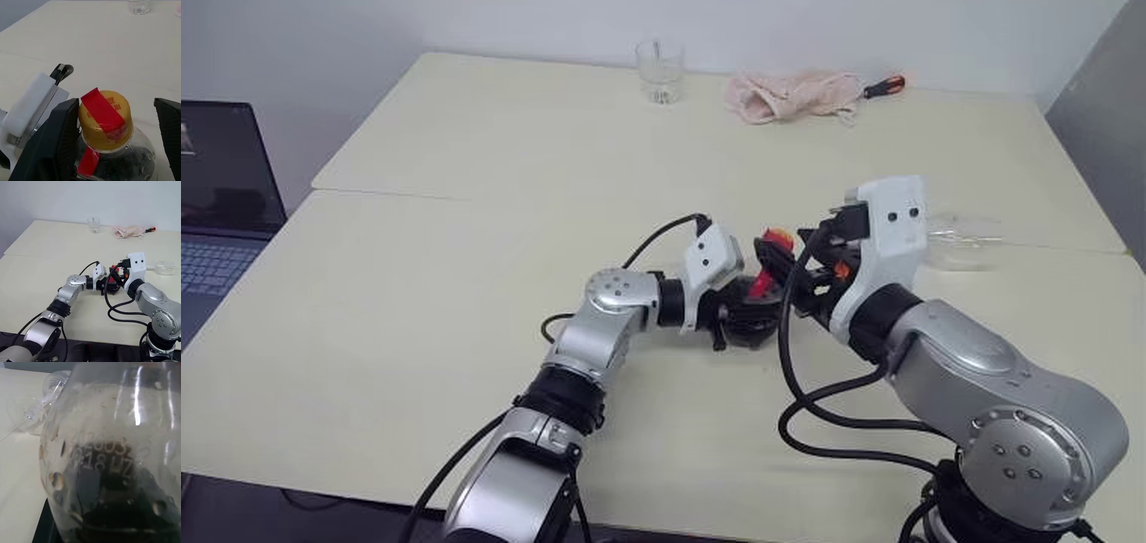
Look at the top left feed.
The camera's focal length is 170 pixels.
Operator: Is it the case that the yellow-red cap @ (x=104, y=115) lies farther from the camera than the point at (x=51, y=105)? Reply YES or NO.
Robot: NO.
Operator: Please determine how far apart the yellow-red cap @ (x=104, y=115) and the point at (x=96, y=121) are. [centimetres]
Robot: 0.5 centimetres.
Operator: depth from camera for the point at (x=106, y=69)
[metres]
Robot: 0.374 metres.
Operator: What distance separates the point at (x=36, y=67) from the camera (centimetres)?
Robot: 44.7 centimetres.
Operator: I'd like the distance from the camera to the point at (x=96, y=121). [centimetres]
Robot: 8.7 centimetres.
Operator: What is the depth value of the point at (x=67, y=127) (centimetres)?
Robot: 7.3 centimetres.
